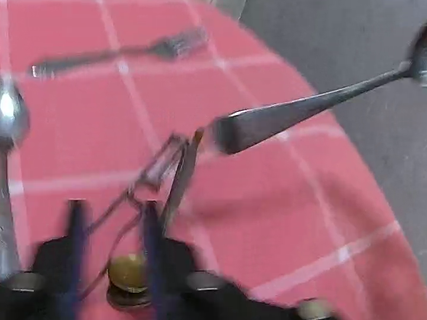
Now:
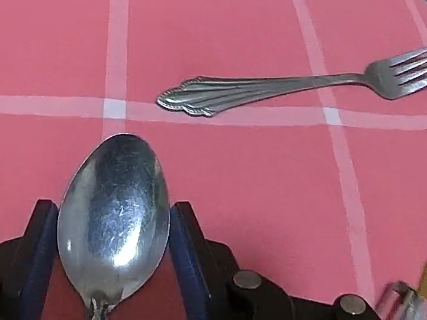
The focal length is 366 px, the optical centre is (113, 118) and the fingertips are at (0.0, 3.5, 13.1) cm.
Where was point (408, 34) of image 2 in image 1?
[186, 26]
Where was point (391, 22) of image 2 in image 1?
[172, 20]
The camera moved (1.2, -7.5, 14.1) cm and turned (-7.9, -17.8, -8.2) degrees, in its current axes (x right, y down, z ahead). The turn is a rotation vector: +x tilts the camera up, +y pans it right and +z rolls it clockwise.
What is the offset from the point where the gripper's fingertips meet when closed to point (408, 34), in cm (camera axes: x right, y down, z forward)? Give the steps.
Match in image 1: (186, 26)
Lens distortion: too large to triangulate
Depth by eye ≈ 17.3 cm
Right of the camera ≈ 19.0 cm
Down from the camera ≈ -5.4 cm
From the fingertips = (right, down, depth) - fingertips = (19.0, -5.4, 17.3) - (0.0, 3.5, 13.1) = (19.0, -8.9, 4.2) cm
Between the fingers? no
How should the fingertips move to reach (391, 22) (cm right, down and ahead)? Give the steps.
Match in image 1: (172, 20)
Lens distortion: too large to triangulate
Depth by eye ≈ 17.8 cm
Right of the camera ≈ 17.8 cm
Down from the camera ≈ -6.1 cm
From the fingertips = (right, down, depth) - fingertips = (17.8, -6.1, 17.8) - (0.0, 3.5, 13.1) = (17.8, -9.6, 4.7) cm
Between the fingers? no
